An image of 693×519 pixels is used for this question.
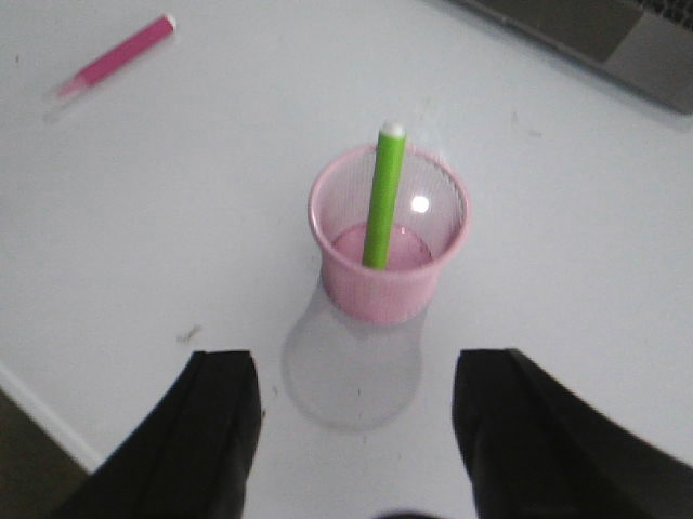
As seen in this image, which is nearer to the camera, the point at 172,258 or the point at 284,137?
the point at 172,258

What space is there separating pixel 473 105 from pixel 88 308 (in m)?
0.337

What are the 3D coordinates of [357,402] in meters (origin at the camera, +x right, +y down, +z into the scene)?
(0.010, 0.100, 0.343)

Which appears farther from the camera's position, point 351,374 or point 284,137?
point 284,137

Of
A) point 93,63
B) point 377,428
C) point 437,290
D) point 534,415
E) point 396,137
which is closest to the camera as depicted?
point 534,415

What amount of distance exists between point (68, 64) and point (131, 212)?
0.166 metres

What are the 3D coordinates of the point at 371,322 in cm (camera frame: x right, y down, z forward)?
(2.0, 5.2, 36.5)

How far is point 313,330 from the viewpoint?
363 millimetres

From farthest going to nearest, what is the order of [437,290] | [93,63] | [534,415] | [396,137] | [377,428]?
[93,63] → [437,290] → [377,428] → [396,137] → [534,415]

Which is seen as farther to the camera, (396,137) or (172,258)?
(172,258)

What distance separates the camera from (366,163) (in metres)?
0.315

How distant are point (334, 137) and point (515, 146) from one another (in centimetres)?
14.7

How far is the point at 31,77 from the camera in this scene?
0.458m

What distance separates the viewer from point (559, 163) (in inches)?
16.72

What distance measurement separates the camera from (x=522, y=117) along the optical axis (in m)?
0.445

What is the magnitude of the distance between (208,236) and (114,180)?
0.298 ft

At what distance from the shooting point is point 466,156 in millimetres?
427

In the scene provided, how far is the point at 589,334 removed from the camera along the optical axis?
0.365m

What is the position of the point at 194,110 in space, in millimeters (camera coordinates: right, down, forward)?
(-123, -113, 444)

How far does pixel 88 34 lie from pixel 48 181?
0.511ft

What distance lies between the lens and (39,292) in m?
0.373

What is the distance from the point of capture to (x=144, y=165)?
0.420 m

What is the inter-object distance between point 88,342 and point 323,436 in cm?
16.8
